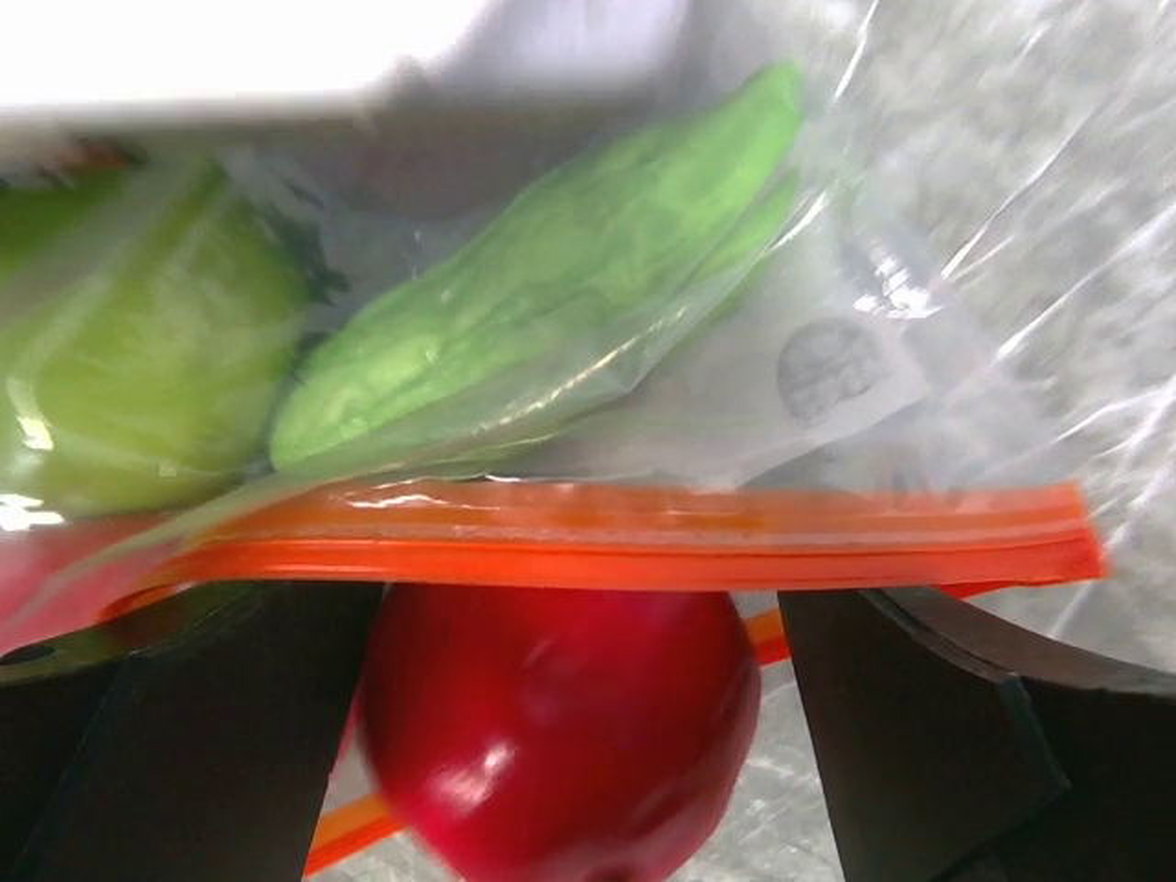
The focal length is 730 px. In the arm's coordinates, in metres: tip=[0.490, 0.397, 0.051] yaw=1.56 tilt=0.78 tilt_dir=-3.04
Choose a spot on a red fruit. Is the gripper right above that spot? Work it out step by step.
Red fruit: at (557, 734)
Where the gripper would land: (576, 526)
Gap right in the picture ≈ 0.004 m
Gap up in the picture ≈ -0.022 m
Picture right, in the arm's axes = (cos(yaw), sin(yaw)) = (cos(1.56), sin(1.56)) = (0.011, 1.000)
Picture up, in the arm's axes = (-sin(yaw), cos(yaw)) = (-1.000, 0.011)
Move = gap right · picture right + gap up · picture up = 0.004 · (0.011, 1.000) + (-0.022) · (-1.000, 0.011) = (0.022, 0.004) m
Target = tip + move = (0.490, 0.397) + (0.022, 0.004) = (0.512, 0.401) m
Length of the move = √(0.022² + 0.004²) = 0.022 m
Lined up (within 0.02 m)? 0.022 ≥ 0.02, so no
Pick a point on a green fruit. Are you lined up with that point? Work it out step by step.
Green fruit: at (601, 243)
Where the gripper would land: (576, 526)
Gap right in the picture ≈ 0.003 m
Gap up in the picture ≈ 0.060 m
Picture right, in the arm's axes = (cos(yaw), sin(yaw)) = (cos(1.56), sin(1.56)) = (0.011, 1.000)
Picture up, in the arm's axes = (-sin(yaw), cos(yaw)) = (-1.000, 0.011)
Move = gap right · picture right + gap up · picture up = 0.003 · (0.011, 1.000) + 0.060 · (-1.000, 0.011) = (-0.060, 0.004) m
Target = tip + move = (0.490, 0.397) + (-0.060, 0.004) = (0.430, 0.401) m
Length of the move = √((-0.060)² + 0.004²) = 0.060 m
Lined up (within 0.02 m)? 0.060 ≥ 0.02, so no
